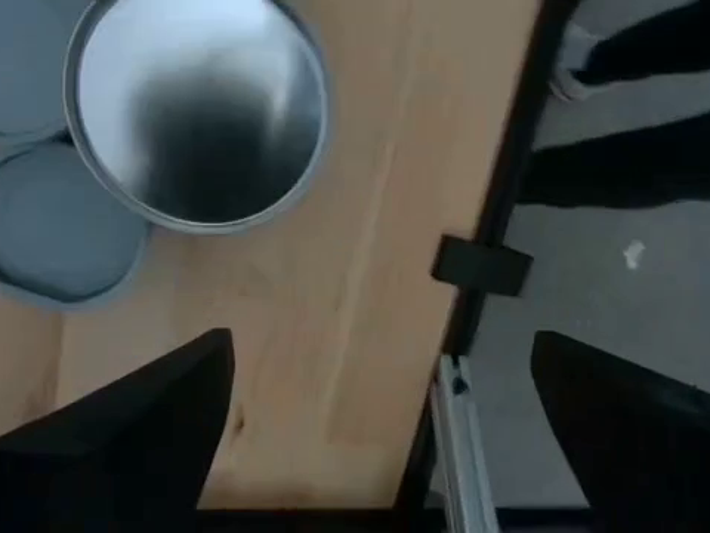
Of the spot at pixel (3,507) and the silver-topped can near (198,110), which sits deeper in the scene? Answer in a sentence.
I'd go with the silver-topped can near (198,110).

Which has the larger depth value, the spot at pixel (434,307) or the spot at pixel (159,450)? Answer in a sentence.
The spot at pixel (434,307) is more distant.

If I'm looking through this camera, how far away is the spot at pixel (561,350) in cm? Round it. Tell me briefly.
Maybe 10 centimetres.

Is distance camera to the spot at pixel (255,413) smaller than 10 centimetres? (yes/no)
no

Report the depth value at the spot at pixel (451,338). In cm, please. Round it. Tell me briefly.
Close to 28 centimetres.

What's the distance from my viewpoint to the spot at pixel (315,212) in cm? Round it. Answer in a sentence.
The spot at pixel (315,212) sits about 24 centimetres away.

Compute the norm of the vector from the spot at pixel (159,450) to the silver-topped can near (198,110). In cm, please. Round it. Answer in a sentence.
It's about 11 centimetres.

